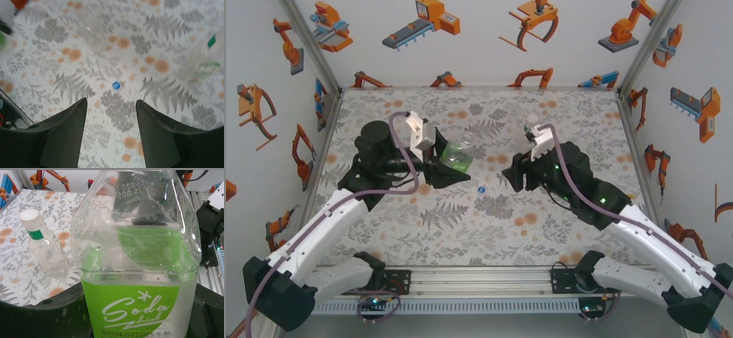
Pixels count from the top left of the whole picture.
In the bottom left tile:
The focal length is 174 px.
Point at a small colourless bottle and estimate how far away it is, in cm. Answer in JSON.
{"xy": [46, 249], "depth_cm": 40.4}
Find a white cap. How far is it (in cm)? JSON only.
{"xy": [31, 216], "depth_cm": 34.8}
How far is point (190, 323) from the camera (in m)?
0.086
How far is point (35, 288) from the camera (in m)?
0.465
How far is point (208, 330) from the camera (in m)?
0.066
